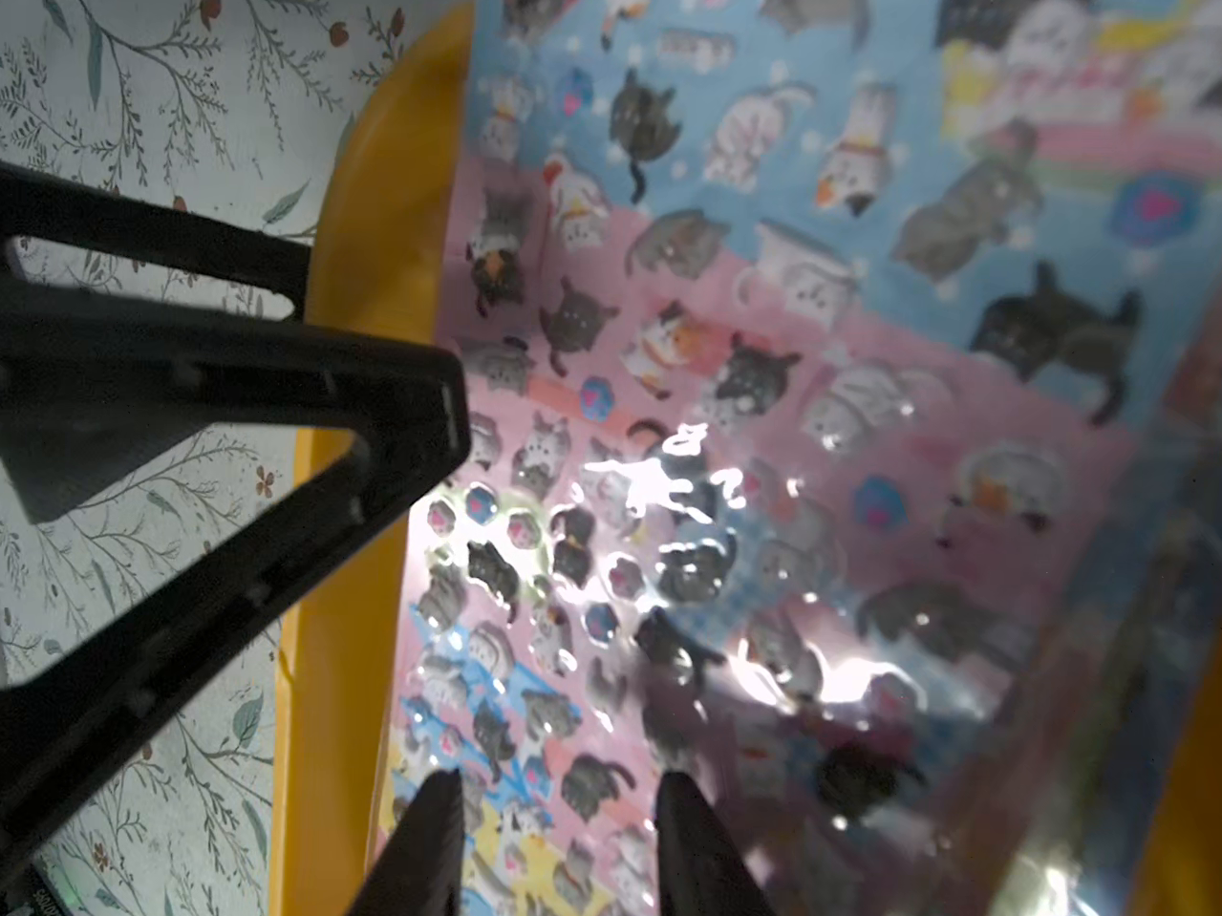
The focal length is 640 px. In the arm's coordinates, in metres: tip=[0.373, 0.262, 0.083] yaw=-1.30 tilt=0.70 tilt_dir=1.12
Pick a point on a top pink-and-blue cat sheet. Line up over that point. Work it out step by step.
Top pink-and-blue cat sheet: pixel (817, 298)
Going straight down, the gripper lands at: (611, 770)
Error right in the picture: about 0.034 m
Error up in the picture: about 0.067 m
Picture right, in the arm's axes = (cos(yaw), sin(yaw)) = (cos(-1.30), sin(-1.30)) = (0.267, -0.964)
Picture up, in the arm's axes = (-sin(yaw), cos(yaw)) = (0.964, 0.267)
Move = error right * picture right + error up * picture up = 0.034 * (0.267, -0.964) + 0.067 * (0.964, 0.267) = (0.074, -0.015) m
Target = tip + move = (0.373, 0.262) + (0.074, -0.015) = (0.447, 0.247) m
Length of the move = sqrt(0.074^2 + (-0.015)^2) = 0.076 m
Lined up already (within 0.02 m)? 0.076 >= 0.02, so no
